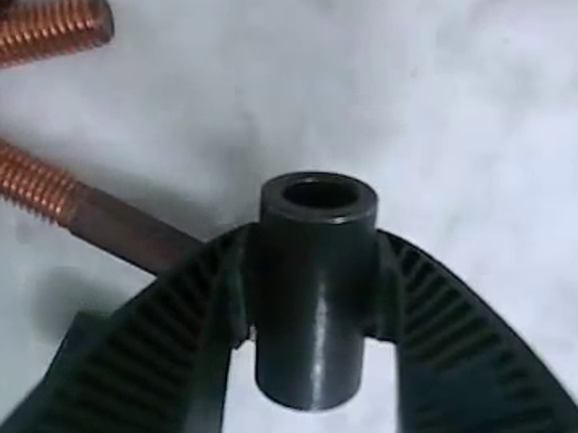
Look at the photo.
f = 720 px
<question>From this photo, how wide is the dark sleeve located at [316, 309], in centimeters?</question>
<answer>About 2.0 cm.</answer>
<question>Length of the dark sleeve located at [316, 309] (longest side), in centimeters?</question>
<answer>Roughly 4.1 cm at its longest.</answer>
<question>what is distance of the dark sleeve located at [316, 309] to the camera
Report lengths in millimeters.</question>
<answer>Roughly 118 mm.</answer>
